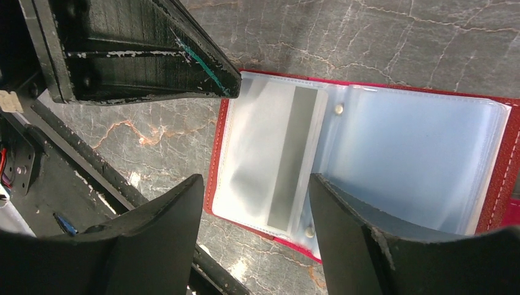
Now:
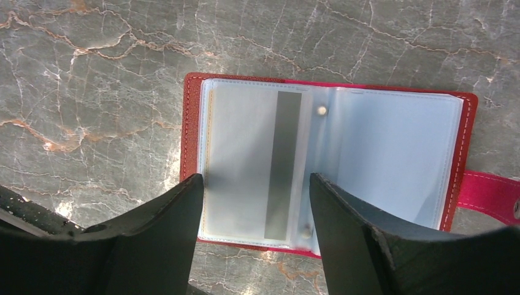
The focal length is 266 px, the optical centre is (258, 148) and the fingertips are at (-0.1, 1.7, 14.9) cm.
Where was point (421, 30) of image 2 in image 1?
[477, 10]
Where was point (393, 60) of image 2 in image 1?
[440, 48]
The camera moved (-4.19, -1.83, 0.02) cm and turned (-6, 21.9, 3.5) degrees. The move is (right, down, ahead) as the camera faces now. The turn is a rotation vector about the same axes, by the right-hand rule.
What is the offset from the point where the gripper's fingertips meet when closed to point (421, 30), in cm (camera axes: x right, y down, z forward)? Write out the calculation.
In image 1: (477, 10)
Lens distortion: small
Corrected for the turn = (477, 10) rotated by (6, -21.9, -3.5) degrees = (342, -5)
Disparity in x = 342 − 421 = -79 px
Pixels from centre = 342 − 258 = 84 px
Depth = (focal length × move right − pixels from centre × move ahead) / disparity = (266 × (-4.19) − 84 × 0.02) / (-79) = (-1114.54 − 1.68) / (-79) = -1116.22 / (-79) = 14.1 cm
Right of the camera ≈ 8.8 cm
Down from the camera ≈ -6.3 cm
From the fingertips = (right, down, depth) − fingertips = (8.8, -6.3, 14.1) − (-0.1, 1.7, 14.9) = (8.9, -8.0, -0.8) cm
Would the fingertips close on that exact spot? no
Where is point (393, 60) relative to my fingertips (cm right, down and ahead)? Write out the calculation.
In image 1: (440, 48)
Lens distortion: small
Corrected for the turn = (440, 48) rotated by (6, -21.9, -3.5) degrees = (315, 26)
Disparity in x = 315 − 393 = -78 px
Pixels from centre = 315 − 258 = 57 px
Depth = (focal length × move right − pixels from centre × move ahead) / disparity = (266 × (-4.19) − 57 × 0.02) / (-78) = (-1114.54 − 1.14) / (-78) = -1115.68 / (-78) = 14.3 cm
Right of the camera = (x − centre x) × depth / focal length = (393 − 258) × 14.3 / 266 = 7.3 cm
Down from the camera = (y − centre y) × depth / focal length = (60 − 148) × 14.3 / 266 = -4.7 cm
From the fingertips = (right, down, depth) − fingertips = (7.3, -4.7, 14.3) − (-0.1, 1.7, 14.9) = (7.4, -6.4, -0.6) cm
Would the fingertips close on that exact spot? no
